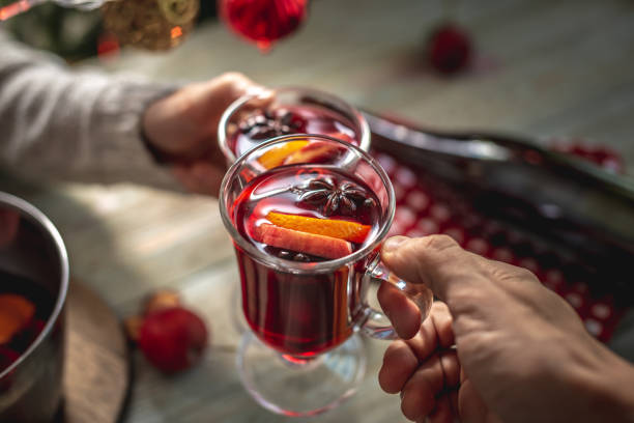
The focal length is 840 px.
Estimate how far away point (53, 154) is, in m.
0.538
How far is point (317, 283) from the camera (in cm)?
37.3
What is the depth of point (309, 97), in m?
0.474
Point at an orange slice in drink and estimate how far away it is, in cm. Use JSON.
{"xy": [321, 226], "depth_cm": 37.7}
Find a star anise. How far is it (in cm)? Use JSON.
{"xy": [333, 195], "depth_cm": 39.2}
